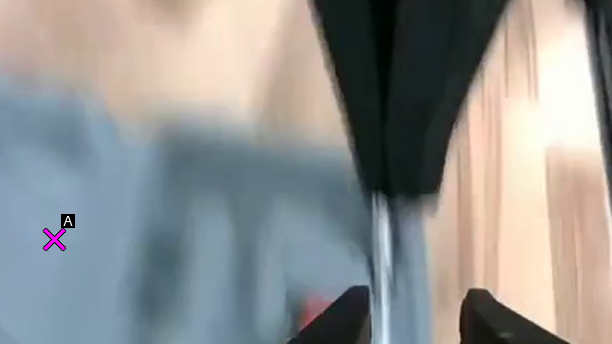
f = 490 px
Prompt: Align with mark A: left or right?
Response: Left.

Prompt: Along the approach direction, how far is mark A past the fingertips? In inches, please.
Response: 2.1 inches.

